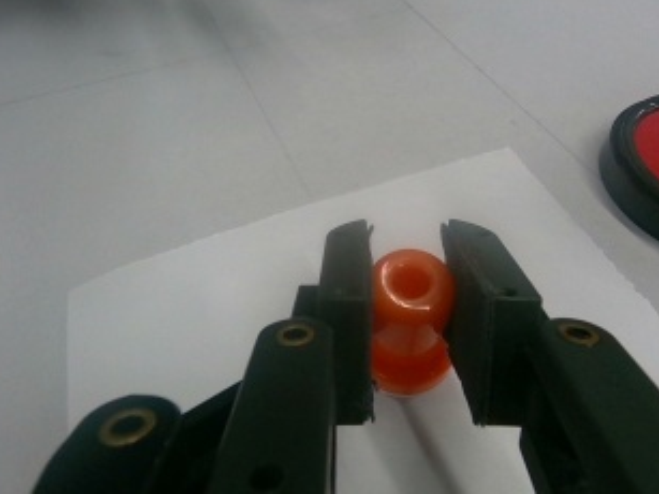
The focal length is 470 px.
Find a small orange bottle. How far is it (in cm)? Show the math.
Position in the image: (413, 278)
Edges: (410, 394), (415, 250)
Apparent size = √((415 − 410)² + (394 − 250)²) = 144 px
Real size ≈ 3.1 cm
Distance from the camera = focal length × real size / apparent size = 470 × 3.1 / 144 = 10.1 cm
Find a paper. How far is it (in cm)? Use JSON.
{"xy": [168, 316], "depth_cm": 12.6}
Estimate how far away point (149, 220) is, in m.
0.146
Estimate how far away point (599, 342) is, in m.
0.066
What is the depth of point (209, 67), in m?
0.197
